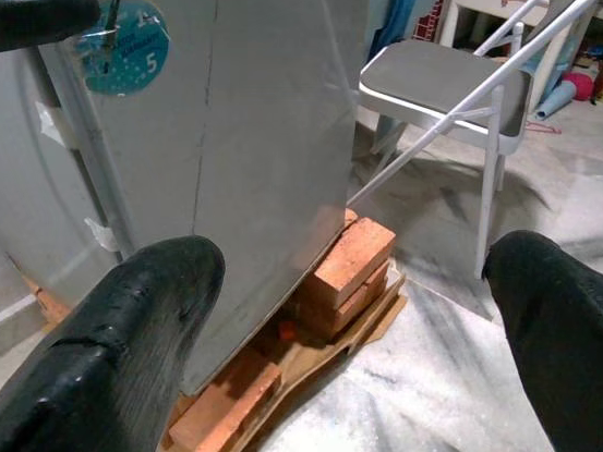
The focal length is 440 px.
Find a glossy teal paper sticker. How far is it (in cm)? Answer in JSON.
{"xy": [130, 46], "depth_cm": 31.8}
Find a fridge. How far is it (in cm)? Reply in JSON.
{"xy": [264, 135], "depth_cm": 51.4}
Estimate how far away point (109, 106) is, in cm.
32.4
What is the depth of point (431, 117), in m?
0.90
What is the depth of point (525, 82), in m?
1.04
